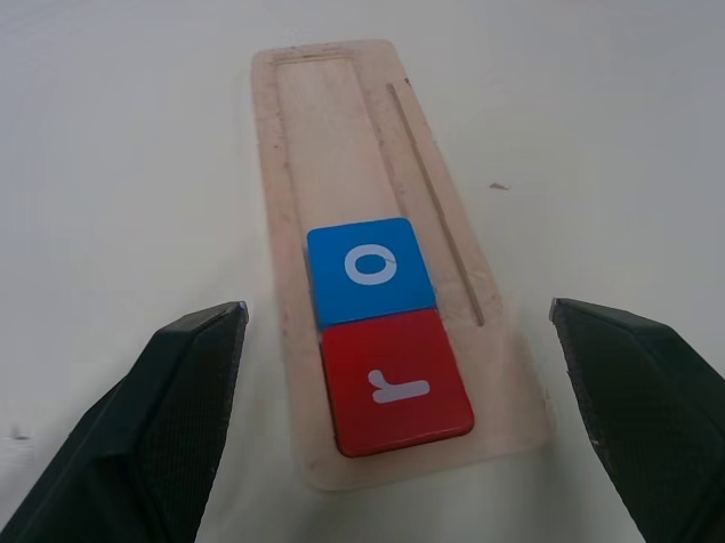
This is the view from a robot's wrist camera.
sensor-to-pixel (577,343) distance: 3.6 inches.
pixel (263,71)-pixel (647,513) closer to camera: Pixel (647,513).
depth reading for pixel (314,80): 7.4 inches.
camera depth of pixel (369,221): 5.5 inches.
